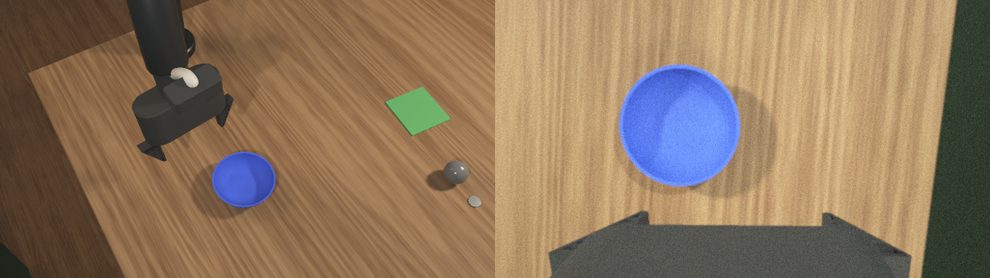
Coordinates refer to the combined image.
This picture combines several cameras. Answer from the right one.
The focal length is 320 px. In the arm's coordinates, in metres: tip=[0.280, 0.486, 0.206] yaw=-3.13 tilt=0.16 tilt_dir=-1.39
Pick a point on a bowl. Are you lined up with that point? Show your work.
Bowl: at (680, 125)
Going straight down, the gripper lands at: (746, 177)
Gap right in the image ~ -0.062 m
Gap up in the image ~ 0.050 m
Image right, in the arm's axes = (cos(yaw), sin(yaw)) = (cos(-3.13), sin(-3.13)) = (-1.000, -0.012)
Image up, in the arm's axes = (-sin(yaw), cos(yaw)) = (0.012, -1.000)
Move = gap right * image right + gap up * image up = -0.062 * (-1.000, -0.012) + 0.050 * (0.012, -1.000) = (0.063, -0.049) m
Target = tip + move = (0.280, 0.486) + (0.063, -0.049) = (0.343, 0.437) m
Distance to move = sqrt(0.063**2 + (-0.049)**2) = 0.080 m
Lined up (within 0.02 m)? 0.080 >= 0.02, so no
